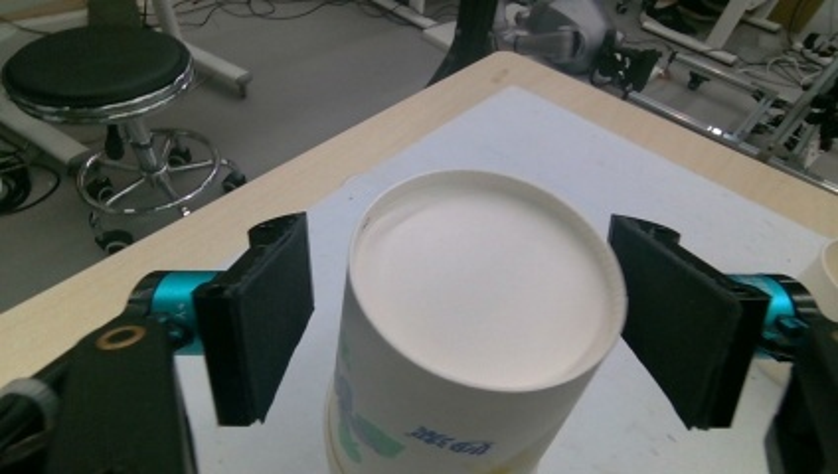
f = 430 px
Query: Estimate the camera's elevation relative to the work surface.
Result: 9.5 inches
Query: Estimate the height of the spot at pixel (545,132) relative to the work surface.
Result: 0.0 inches
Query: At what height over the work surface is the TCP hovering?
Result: 6.0 inches
